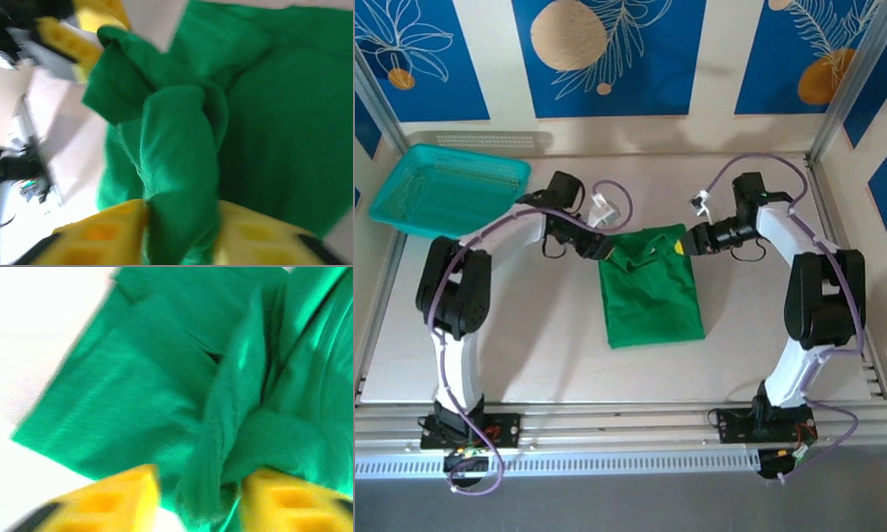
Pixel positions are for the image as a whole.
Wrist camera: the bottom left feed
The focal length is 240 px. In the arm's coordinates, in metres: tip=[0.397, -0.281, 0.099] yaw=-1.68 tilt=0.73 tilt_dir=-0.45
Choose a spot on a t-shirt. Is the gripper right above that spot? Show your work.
T-shirt: pixel (151, 381)
Going straight down, the gripper lands at: (168, 463)
Gap right in the picture ~ -0.013 m
Gap up in the picture ~ 0.054 m
Picture right, in the arm's axes = (cos(yaw), sin(yaw)) = (cos(-1.68), sin(-1.68)) = (-0.109, -0.994)
Picture up, in the arm's axes = (-sin(yaw), cos(yaw)) = (0.994, -0.109)
Move = gap right * picture right + gap up * picture up = -0.013 * (-0.109, -0.994) + 0.054 * (0.994, -0.109) = (0.055, 0.007) m
New position = tip + move = (0.397, -0.281) + (0.055, 0.007) = (0.452, -0.274) m
Length of the move = sqrt(0.055**2 + 0.007**2) = 0.055 m
Lined up (within 0.02 m)? 0.055 >= 0.02, so no
